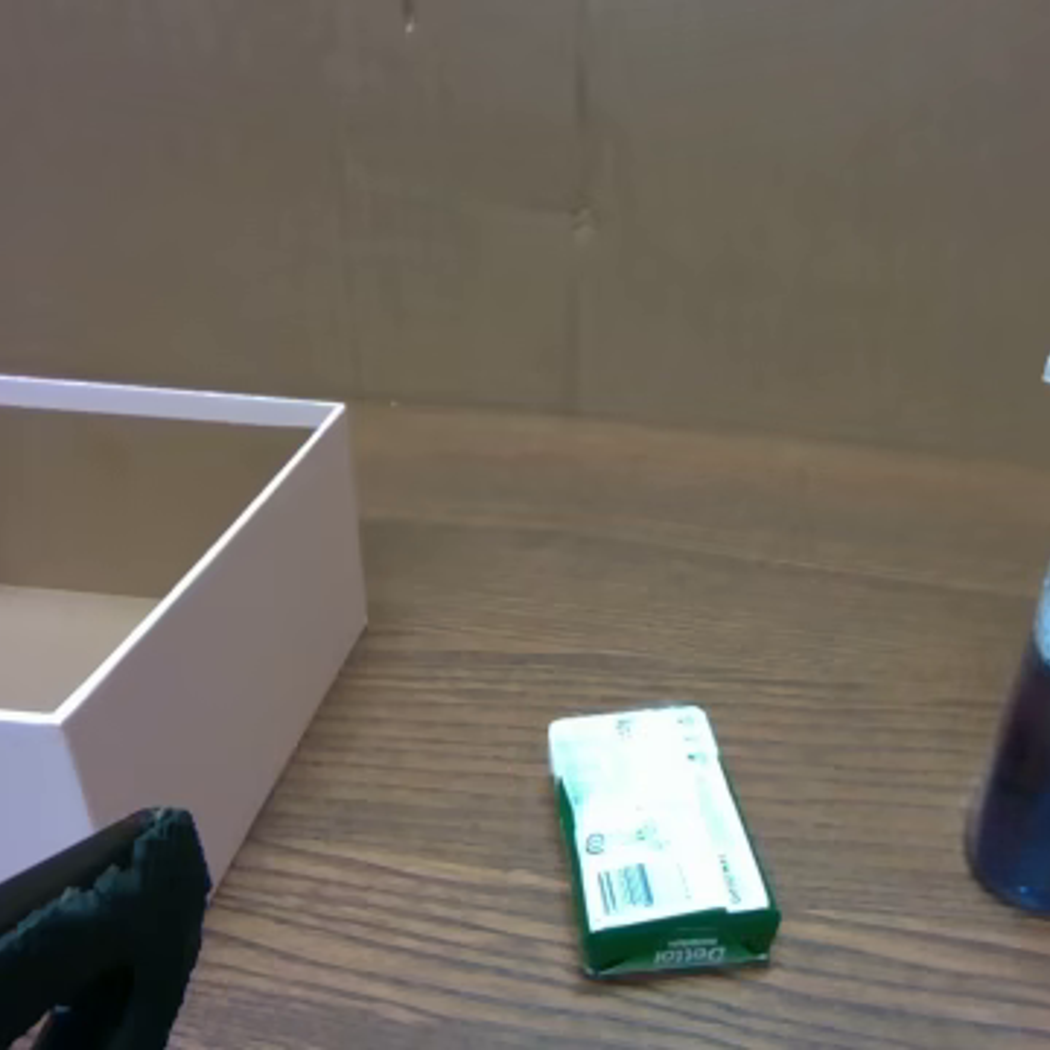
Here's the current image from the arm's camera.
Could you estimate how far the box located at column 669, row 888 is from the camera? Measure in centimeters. The camera is 27.2 cm from the box located at column 669, row 888.
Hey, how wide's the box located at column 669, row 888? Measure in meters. It measures about 0.054 m.
